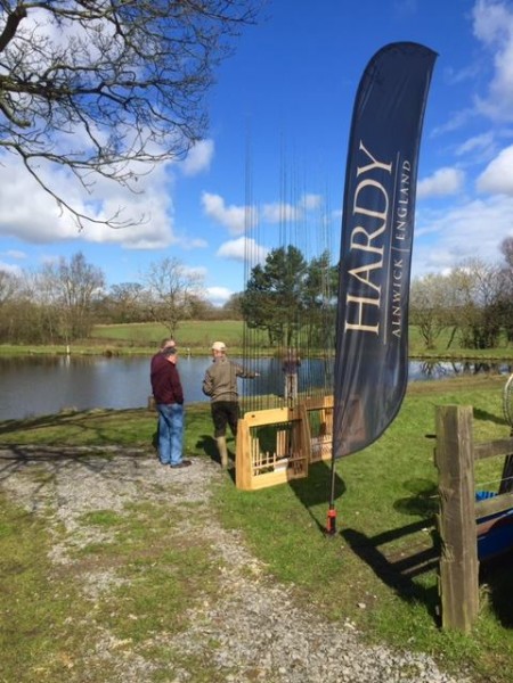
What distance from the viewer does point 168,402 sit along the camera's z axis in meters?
8.44

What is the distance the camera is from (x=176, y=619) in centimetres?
407

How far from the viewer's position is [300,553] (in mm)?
5297

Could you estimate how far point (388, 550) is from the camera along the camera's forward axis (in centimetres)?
541

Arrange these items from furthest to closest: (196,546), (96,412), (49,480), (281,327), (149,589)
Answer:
(96,412) > (281,327) > (49,480) > (196,546) > (149,589)

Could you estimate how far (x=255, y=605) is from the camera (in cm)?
434

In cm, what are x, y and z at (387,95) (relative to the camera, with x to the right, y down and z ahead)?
(133, -251, 536)

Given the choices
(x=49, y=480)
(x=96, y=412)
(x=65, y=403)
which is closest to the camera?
(x=49, y=480)

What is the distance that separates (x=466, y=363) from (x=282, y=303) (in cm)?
3778

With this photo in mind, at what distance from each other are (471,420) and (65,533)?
443 centimetres

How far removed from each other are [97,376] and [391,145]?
33.9m

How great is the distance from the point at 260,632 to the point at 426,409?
10406mm

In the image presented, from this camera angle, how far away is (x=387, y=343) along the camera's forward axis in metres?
5.40

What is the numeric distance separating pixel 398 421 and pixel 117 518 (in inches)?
299

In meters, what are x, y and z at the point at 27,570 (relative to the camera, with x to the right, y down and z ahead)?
(-2.12, 2.13, 4.89)

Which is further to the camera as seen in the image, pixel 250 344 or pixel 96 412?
pixel 96 412

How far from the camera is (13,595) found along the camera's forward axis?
174 inches

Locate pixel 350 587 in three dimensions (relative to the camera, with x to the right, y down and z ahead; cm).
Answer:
(83, 217, 463)

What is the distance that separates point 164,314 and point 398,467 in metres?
40.8

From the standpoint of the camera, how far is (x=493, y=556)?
14.5 ft

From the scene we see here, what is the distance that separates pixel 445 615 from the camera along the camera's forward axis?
3.83 meters

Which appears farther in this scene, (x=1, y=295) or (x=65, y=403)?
(x=1, y=295)

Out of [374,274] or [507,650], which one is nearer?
[507,650]
